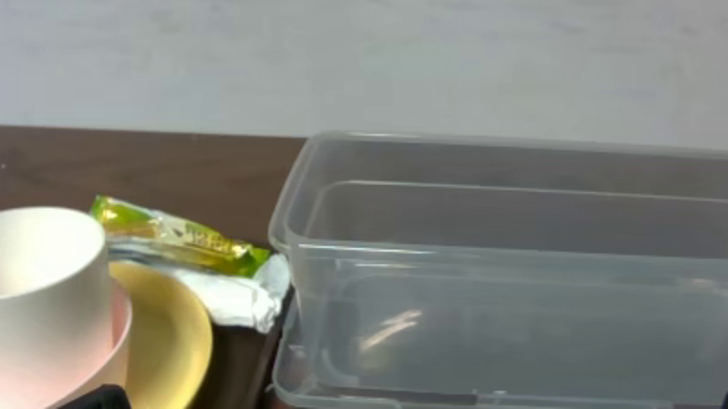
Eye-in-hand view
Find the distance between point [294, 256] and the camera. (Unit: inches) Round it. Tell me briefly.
Along the camera's viewing axis, point [294, 256] is 11 inches out.
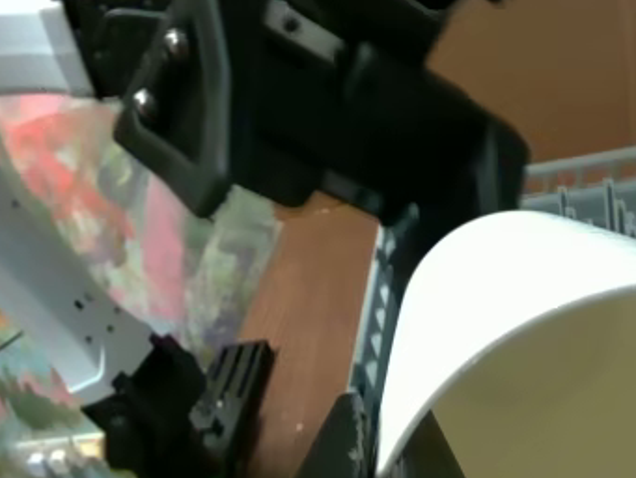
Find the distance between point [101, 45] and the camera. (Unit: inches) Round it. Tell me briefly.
Along the camera's viewing axis, point [101, 45] is 12 inches out.
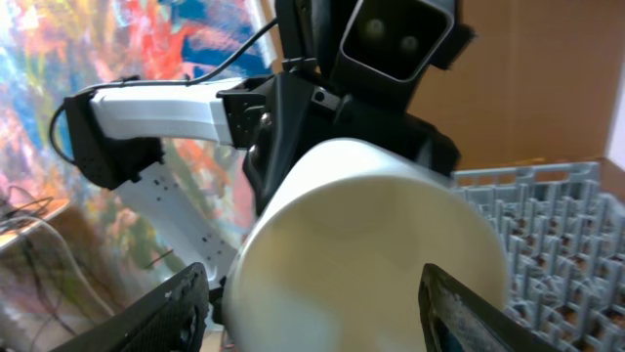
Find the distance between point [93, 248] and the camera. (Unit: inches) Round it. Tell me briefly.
Along the camera's viewing axis, point [93, 248] is 62 inches out.
